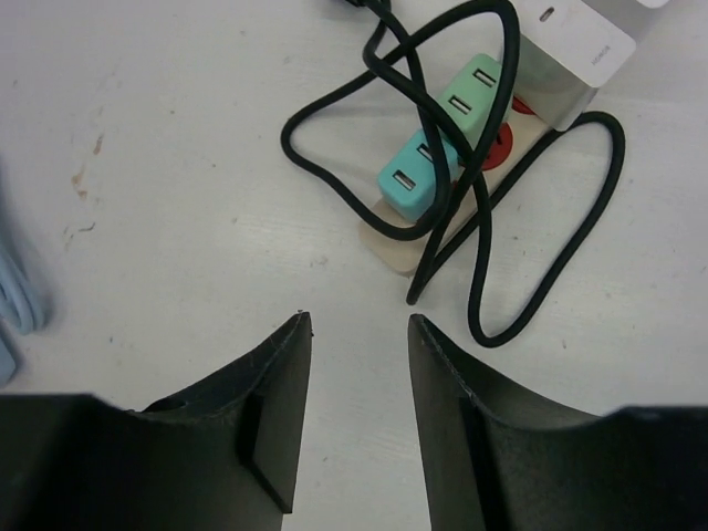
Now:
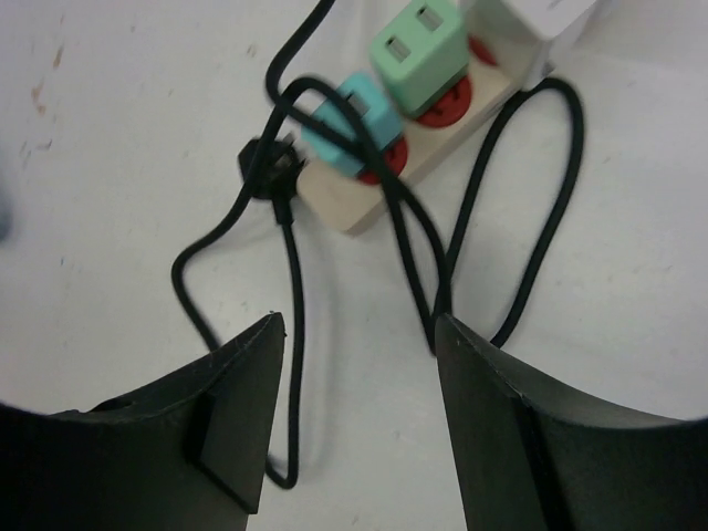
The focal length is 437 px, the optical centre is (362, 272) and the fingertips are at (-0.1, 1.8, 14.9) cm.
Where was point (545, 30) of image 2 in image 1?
[591, 80]
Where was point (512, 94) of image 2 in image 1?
[542, 136]
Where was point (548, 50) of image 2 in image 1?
[587, 98]
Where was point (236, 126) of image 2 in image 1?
[281, 189]
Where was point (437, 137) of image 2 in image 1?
[489, 176]
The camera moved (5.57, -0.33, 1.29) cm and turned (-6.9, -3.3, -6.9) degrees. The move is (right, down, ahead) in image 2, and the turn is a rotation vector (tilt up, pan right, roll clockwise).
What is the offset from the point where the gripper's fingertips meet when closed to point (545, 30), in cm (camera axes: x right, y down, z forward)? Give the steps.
In image 1: (591, 80)
Lens distortion: small
Without the rotation = (591, 80) rotated by (6.9, 3.3, 6.9) degrees = (667, 39)
Disparity in x = 667 − 545 = 122 px
Pixels from centre = 667 − 362 = 305 px
Depth = (focal length × move right − pixels from centre × move ahead) ÷ disparity = (437 × 5.57 − 305 × 1.29) ÷ 122 = (2434.09 − 393.45) ÷ 122 = 2040.64 ÷ 122 = 16.7 cm
Right of the camera ≈ 7.1 cm
Down from the camera ≈ -9.4 cm
From the fingertips = (right, down, depth) − fingertips = (7.1, -9.4, 16.7) − (-0.1, 1.8, 14.9) = (7.2, -11.2, 1.8) cm
Would the fingertips close on that exact spot? no
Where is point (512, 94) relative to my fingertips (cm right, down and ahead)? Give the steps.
In image 1: (542, 136)
Lens distortion: small
Without the rotation = (542, 136) rotated by (6.9, 3.3, 6.9) degrees = (601, 97)
Disparity in x = 601 − 512 = 89 px
Pixels from centre = 601 − 362 = 239 px
Depth = (focal length × move right − pixels from centre × move ahead) ÷ disparity = (437 × 5.57 − 239 × 1.29) ÷ 89 = (2434.09 − 308.31) ÷ 89 = 2125.78 ÷ 89 = 23.9 cm
Right of the camera = (x − centre x) × depth ÷ focal length = (512 − 362) × 23.9 ÷ 437 = 8.2 cm
Down from the camera = (y − centre y) × depth ÷ focal length = (94 − 272) × 23.9 ÷ 437 = -9.7 cm
From the fingertips = (right, down, depth) − fingertips = (8.2, -9.7, 23.9) − (-0.1, 1.8, 14.9) = (8.3, -11.5, 9.0) cm
Would the fingertips close on that exact spot? no
